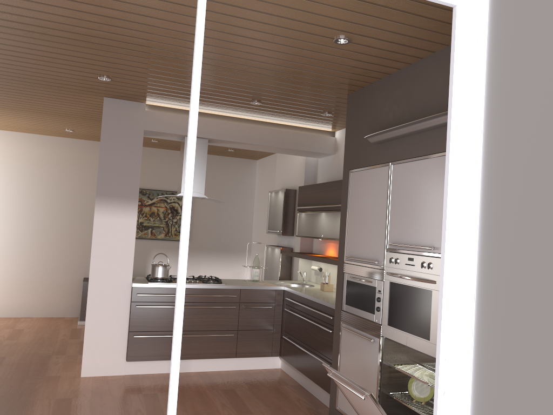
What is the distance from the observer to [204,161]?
5096 mm

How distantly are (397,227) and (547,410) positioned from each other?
150 centimetres

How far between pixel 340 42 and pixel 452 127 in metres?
1.28

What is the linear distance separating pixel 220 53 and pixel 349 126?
129 cm

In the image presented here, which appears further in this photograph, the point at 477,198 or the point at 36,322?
the point at 36,322

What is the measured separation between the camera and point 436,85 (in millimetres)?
2995

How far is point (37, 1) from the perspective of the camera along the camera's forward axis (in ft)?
8.79

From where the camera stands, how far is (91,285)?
15.1ft

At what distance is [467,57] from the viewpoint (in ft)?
6.45

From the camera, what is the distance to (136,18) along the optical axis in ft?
9.21

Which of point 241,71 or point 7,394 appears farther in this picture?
point 7,394

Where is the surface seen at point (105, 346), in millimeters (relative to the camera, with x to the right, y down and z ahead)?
(-1660, 1341, 4637)

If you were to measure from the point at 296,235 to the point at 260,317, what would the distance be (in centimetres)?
108

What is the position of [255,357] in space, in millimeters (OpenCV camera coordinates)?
(-230, 1617, 5166)

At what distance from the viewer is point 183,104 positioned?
475 centimetres

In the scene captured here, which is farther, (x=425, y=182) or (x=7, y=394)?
(x=7, y=394)

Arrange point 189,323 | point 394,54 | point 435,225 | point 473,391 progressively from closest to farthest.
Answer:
point 473,391, point 435,225, point 394,54, point 189,323

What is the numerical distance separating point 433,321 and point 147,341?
2953 millimetres

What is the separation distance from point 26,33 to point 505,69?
2.91m

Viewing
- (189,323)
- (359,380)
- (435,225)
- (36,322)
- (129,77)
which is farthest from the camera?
(36,322)

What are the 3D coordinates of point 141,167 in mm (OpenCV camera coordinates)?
(-2149, -633, 7639)

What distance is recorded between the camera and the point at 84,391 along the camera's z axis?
4187mm

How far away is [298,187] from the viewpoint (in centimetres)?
612
